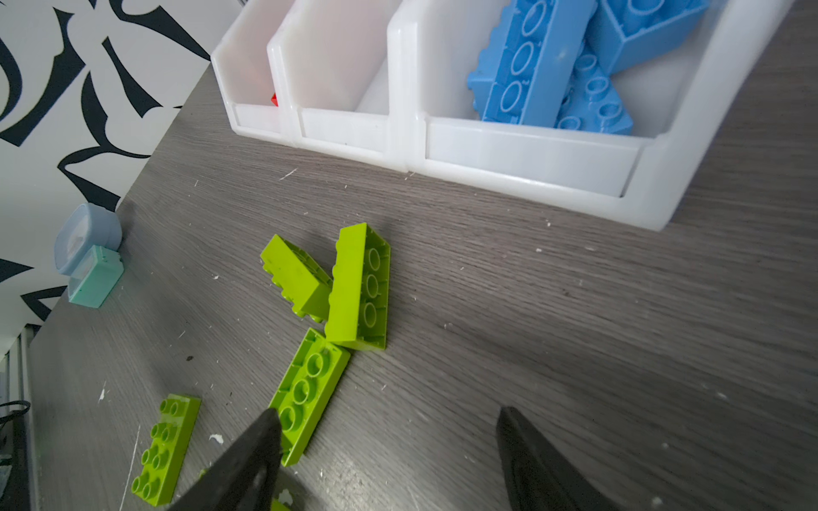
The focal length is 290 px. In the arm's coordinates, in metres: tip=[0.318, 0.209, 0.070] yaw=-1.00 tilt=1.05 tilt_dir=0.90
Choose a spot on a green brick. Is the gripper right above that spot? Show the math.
Green brick: at (359, 297)
Going straight down, the gripper lands at: (445, 422)
Error right in the image ≈ -0.030 m
Error up in the image ≈ 0.054 m
Image right, in the arm's axes = (cos(yaw), sin(yaw)) = (cos(-1.00), sin(-1.00)) = (0.540, -0.841)
Image up, in the arm's axes = (-sin(yaw), cos(yaw)) = (0.841, 0.540)
Move = error right × image right + error up × image up = -0.030 × (0.540, -0.841) + 0.054 × (0.841, 0.540) = (0.029, 0.054) m
New position = tip + move = (0.318, 0.209) + (0.029, 0.054) = (0.347, 0.263) m
Length of the move = √(0.029² + 0.054²) = 0.061 m
Lined up (within 0.02 m)? 0.061 ≥ 0.02, so no
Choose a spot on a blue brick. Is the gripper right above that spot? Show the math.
Blue brick: at (518, 82)
Going straight down, the gripper lands at: (445, 422)
Error right in the image ≈ 0.067 m
Error up in the image ≈ 0.132 m
Image right, in the arm's axes = (cos(yaw), sin(yaw)) = (cos(-1.00), sin(-1.00)) = (0.540, -0.841)
Image up, in the arm's axes = (-sin(yaw), cos(yaw)) = (0.841, 0.540)
Move = error right × image right + error up × image up = 0.067 × (0.540, -0.841) + 0.132 × (0.841, 0.540) = (0.147, 0.015) m
New position = tip + move = (0.318, 0.209) + (0.147, 0.015) = (0.465, 0.224) m
Length of the move = √(0.147² + 0.015²) = 0.148 m
Lined up (within 0.02 m)? 0.148 ≥ 0.02, so no
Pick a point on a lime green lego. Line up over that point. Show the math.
Lime green lego: at (154, 485)
Going straight down, the gripper lands at: (445, 422)
Error right in the image ≈ -0.212 m
Error up in the image ≈ -0.035 m
Image right, in the arm's axes = (cos(yaw), sin(yaw)) = (cos(-1.00), sin(-1.00)) = (0.540, -0.841)
Image up, in the arm's axes = (-sin(yaw), cos(yaw)) = (0.841, 0.540)
Move = error right × image right + error up × image up = -0.212 × (0.540, -0.841) + (-0.035) × (0.841, 0.540) = (-0.144, 0.159) m
New position = tip + move = (0.318, 0.209) + (-0.144, 0.159) = (0.174, 0.368) m
Length of the move = √((-0.144)² + 0.159²) = 0.215 m
Lined up already (within 0.02 m)? 0.215 ≥ 0.02, so no
